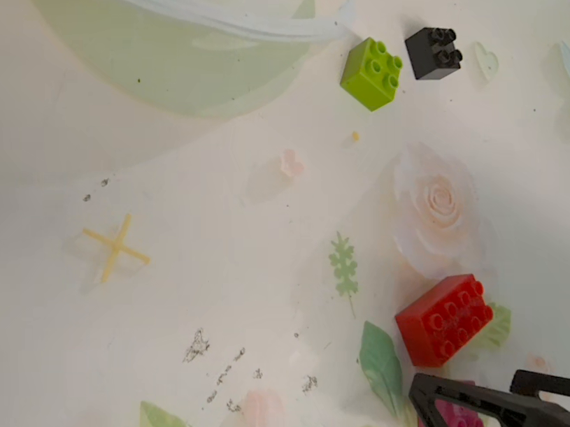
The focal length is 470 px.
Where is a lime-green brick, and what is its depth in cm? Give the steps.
Position in the image: (368, 78)
Edges: (349, 53), (395, 94)
Span in pixels = sqrt((395 - 349)^2 + (94 - 53)^2) = 62 px
Actual span: about 4.0 cm
Distance from the camera = focal length * actual span / span in pixels = 470 * 4.0 / 62 = 30.3 cm
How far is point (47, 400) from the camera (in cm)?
19.2
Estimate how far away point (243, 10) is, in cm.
29.3
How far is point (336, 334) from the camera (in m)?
0.272
